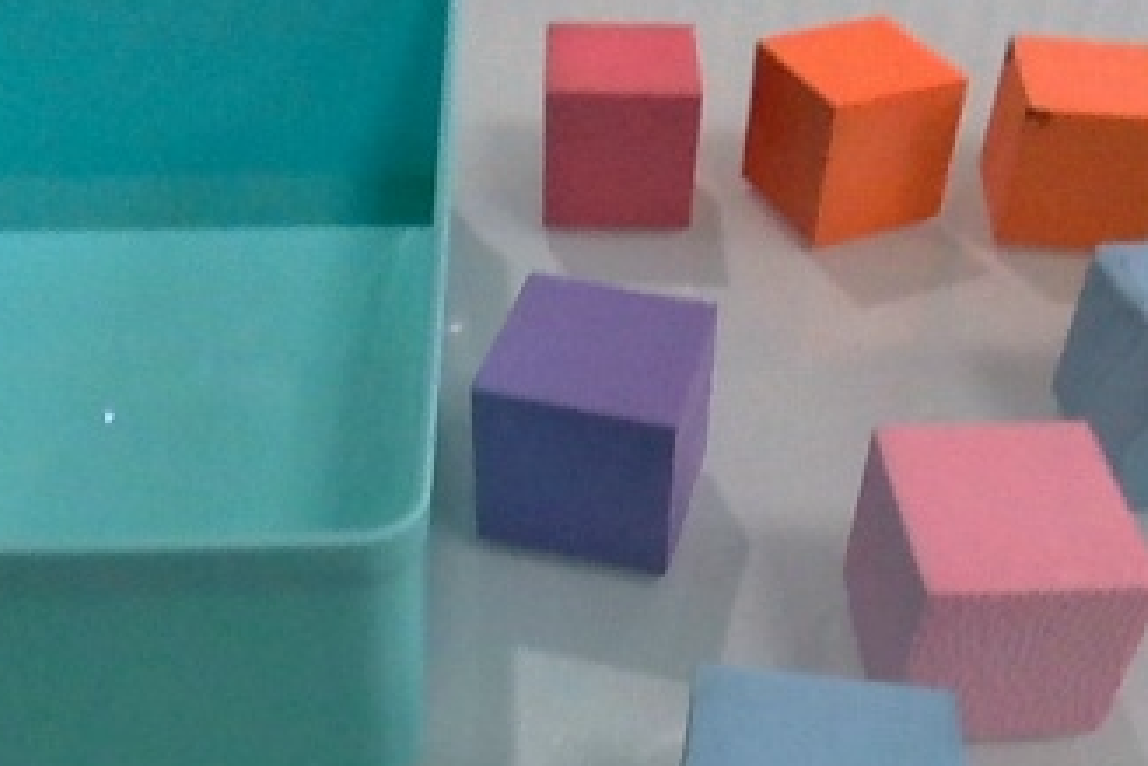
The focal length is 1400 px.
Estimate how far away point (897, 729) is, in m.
0.303
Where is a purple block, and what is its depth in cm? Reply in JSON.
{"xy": [589, 393], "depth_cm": 38.4}
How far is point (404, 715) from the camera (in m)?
0.343
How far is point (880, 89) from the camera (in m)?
0.516
